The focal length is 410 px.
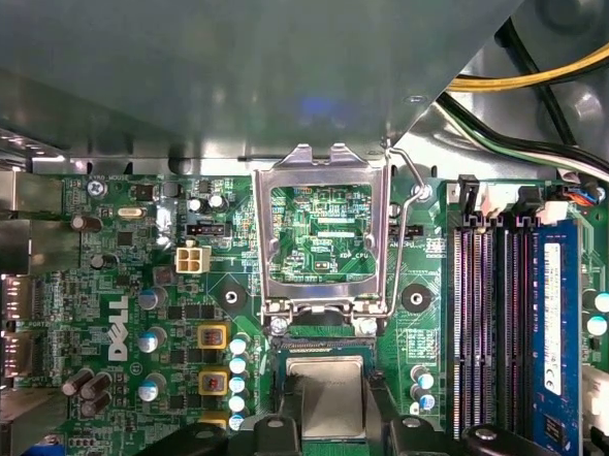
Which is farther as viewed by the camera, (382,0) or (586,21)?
(586,21)

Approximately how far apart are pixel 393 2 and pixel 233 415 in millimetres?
149

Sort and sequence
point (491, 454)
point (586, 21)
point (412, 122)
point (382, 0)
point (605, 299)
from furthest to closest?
point (586, 21) → point (605, 299) → point (412, 122) → point (491, 454) → point (382, 0)

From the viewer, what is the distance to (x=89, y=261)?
0.167 metres

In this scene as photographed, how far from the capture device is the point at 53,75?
0.294 ft

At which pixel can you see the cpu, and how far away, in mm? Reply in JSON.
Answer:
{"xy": [328, 387], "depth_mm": 154}

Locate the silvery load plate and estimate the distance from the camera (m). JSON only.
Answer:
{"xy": [316, 166], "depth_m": 0.140}

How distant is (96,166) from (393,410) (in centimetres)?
15.1

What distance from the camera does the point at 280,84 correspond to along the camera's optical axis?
93mm

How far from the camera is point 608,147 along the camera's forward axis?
0.579ft

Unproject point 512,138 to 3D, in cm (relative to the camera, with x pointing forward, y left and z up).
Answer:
(16.3, -8.4, 3.6)

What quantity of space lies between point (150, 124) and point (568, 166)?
6.23 inches

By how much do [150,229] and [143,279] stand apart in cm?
2.0

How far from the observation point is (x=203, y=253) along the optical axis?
0.158 metres

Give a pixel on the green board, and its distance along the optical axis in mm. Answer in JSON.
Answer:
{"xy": [136, 292], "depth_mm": 166}

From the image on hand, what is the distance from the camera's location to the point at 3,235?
0.447ft

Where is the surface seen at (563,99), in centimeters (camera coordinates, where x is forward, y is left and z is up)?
(17.8, -11.4, 5.7)

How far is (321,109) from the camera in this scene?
0.110 m

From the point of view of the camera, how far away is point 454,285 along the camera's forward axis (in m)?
0.161

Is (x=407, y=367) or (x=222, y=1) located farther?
(x=407, y=367)
